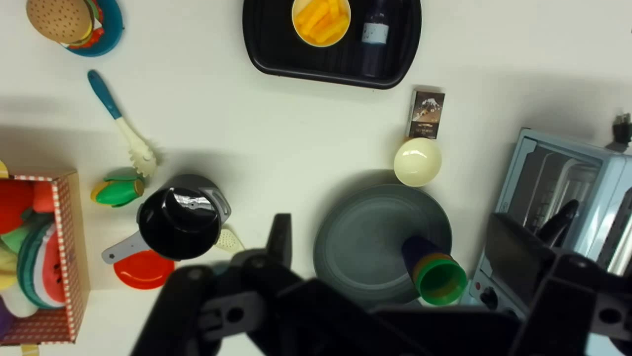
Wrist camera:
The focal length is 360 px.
Is the width of the small box at 425,113 too great for fingers that open to 100 millimetres? no
To put the black pot at 180,223 where the white bowl at 321,22 is, should it go right or left in the photo? right
with the white bowl at 321,22 as reference, is the black tray at 330,77 up or down in the image down
